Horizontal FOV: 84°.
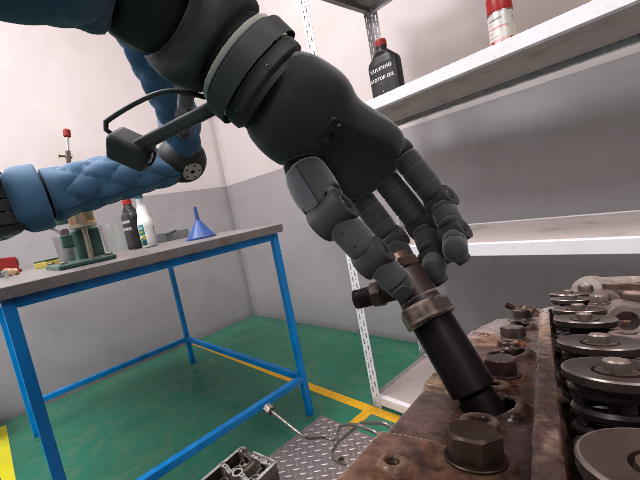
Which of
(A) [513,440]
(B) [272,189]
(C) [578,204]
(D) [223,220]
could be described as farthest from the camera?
(D) [223,220]

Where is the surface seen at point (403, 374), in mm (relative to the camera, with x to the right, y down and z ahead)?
(357, 575, 1516)

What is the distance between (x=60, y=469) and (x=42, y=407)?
0.162 m

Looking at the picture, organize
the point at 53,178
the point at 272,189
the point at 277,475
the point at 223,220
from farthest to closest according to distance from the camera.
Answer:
1. the point at 223,220
2. the point at 272,189
3. the point at 277,475
4. the point at 53,178

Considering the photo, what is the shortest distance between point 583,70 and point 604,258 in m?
0.648

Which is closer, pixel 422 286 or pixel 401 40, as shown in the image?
pixel 422 286

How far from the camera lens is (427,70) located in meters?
1.554

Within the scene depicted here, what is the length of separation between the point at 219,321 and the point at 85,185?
2.344 meters

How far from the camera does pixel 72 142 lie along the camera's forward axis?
2.174 metres

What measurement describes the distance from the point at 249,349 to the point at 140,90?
1925mm

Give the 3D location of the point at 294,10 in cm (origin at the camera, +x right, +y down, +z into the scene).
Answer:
(-14.5, -130.1, 200.9)

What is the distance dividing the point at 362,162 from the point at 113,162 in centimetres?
54.9

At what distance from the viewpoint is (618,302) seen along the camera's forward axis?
30.3 centimetres

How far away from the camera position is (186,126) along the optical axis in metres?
0.215

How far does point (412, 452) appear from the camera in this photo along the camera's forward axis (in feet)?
0.484

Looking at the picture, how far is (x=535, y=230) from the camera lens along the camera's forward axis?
1007 millimetres

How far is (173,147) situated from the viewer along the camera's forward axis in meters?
0.651

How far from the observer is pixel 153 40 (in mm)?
191

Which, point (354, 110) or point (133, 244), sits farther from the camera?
point (133, 244)

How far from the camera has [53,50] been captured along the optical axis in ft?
6.998

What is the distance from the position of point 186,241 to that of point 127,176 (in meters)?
0.790

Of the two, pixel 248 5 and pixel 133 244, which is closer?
pixel 248 5

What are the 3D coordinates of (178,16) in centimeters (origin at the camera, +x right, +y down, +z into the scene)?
(-7.3, -11.6, 18.4)
